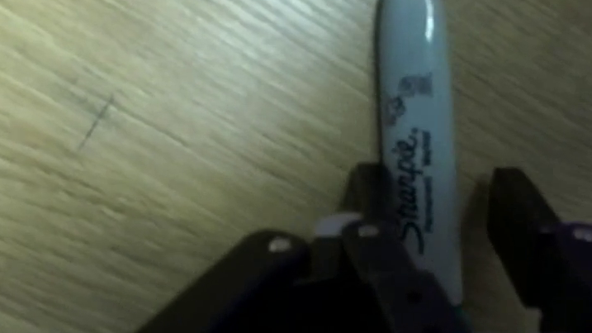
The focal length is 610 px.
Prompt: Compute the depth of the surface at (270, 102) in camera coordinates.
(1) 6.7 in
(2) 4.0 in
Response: (1)

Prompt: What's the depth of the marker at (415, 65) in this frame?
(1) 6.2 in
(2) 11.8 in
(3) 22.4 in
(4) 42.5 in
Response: (1)

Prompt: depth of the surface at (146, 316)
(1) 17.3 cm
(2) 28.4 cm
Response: (1)

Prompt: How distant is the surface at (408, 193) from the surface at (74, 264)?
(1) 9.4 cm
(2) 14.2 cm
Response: (1)

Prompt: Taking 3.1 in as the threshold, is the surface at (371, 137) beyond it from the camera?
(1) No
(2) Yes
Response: (2)

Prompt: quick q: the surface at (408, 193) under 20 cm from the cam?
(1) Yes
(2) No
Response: (1)

